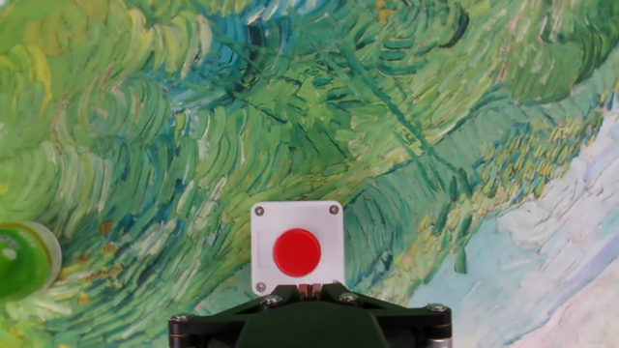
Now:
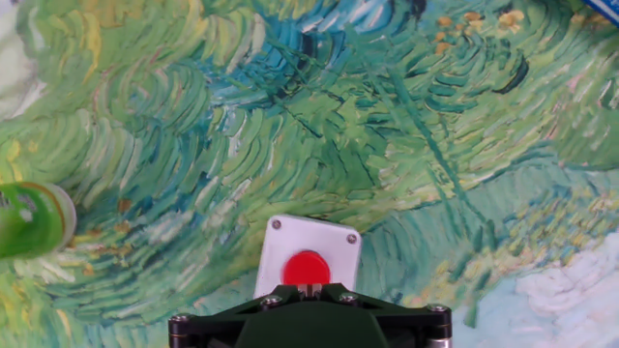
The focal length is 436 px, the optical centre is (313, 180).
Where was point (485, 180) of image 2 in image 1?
[448, 132]
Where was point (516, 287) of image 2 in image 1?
[498, 226]
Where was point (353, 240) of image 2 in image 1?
[335, 210]
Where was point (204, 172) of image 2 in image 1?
[179, 179]
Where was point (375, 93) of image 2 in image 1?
[330, 69]
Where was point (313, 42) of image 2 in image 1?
[260, 31]
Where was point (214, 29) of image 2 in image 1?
[160, 37]
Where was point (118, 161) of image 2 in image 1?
[91, 186]
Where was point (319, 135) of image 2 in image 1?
[284, 121]
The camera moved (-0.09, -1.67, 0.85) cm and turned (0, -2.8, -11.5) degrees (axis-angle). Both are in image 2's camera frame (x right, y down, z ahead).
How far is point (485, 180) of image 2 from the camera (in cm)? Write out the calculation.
Match in image 1: (448, 132)
Lens distortion: small
Without the rotation = (448, 132) rotated by (0, 2.8, 11.5) degrees = (479, 162)
Parallax in y = 162 − 180 = -18 px
Pixels from centre = 162 − 180 = -18 px
Depth = (focal length × move down − pixels from centre × move ahead) ÷ parallax = (436 × (-1.67) − (-18) × 0.85) ÷ (-18) = (-728.12 − (-15.3)) ÷ (-18) = -712.82 ÷ (-18) = 39.6 cm
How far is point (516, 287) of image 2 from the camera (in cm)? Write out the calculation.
Match in image 1: (498, 226)
Lens distortion: small
Without the rotation = (498, 226) rotated by (0, 2.8, 11.5) degrees = (510, 266)
Parallax in y = 266 − 287 = -21 px
Pixels from centre = 266 − 180 = 86 px
Depth = (focal length × move down − pixels from centre × move ahead) ÷ parallax = (436 × (-1.67) − 86 × 0.85) ÷ (-21) = (-728.12 − 73.1) ÷ (-21) = -801.22 ÷ (-21) = 38.2 cm
